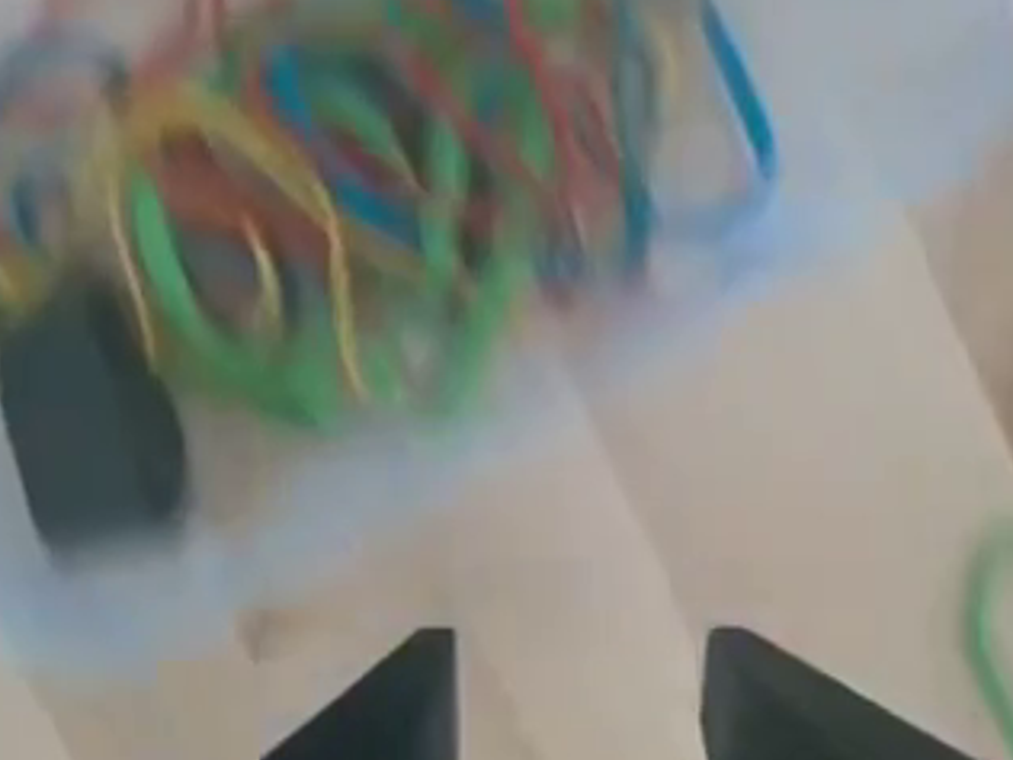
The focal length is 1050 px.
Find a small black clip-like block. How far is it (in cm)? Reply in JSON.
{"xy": [91, 418], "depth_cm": 19.0}
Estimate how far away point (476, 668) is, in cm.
24.4
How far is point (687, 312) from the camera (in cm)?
24.7
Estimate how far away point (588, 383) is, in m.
0.245
